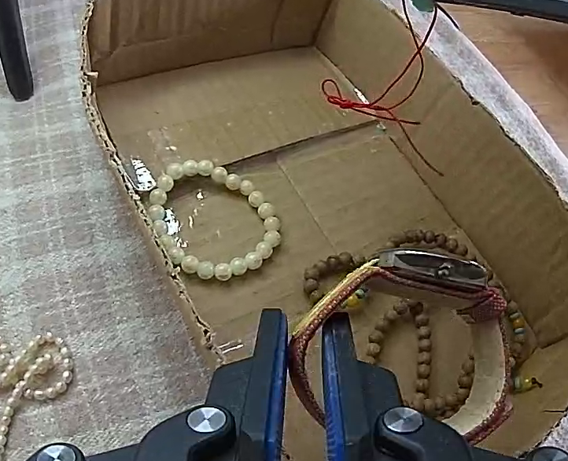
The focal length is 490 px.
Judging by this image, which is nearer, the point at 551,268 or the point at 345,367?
the point at 345,367

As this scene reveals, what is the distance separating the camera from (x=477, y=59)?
369 mm

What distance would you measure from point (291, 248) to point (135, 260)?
0.072 meters

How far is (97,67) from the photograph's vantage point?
0.237 meters

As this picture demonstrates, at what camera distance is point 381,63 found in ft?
0.897

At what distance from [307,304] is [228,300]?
1.39 inches

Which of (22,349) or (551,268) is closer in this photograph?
(22,349)

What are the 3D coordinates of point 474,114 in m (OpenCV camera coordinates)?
(0.100, -0.060, 0.235)

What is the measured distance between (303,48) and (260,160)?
0.105 metres

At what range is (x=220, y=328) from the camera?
0.650 feet

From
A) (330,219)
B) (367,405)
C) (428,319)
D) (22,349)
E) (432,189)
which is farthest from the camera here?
(432,189)

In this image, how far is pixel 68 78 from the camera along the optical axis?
25.6 centimetres

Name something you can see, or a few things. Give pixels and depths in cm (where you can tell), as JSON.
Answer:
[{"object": "wristwatch", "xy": [429, 269], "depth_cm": 11.8}, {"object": "red cord", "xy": [406, 84]}, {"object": "open cardboard box", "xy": [520, 178], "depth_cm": 22.3}, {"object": "cream bead bracelet", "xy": [221, 222]}]

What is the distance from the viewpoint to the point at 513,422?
0.550 feet

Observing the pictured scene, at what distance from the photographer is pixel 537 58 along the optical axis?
1.121m

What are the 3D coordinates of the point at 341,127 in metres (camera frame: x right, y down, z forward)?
(0.033, -0.059, 0.273)

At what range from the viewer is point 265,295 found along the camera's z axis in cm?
21.1

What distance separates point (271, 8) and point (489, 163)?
6.15 inches
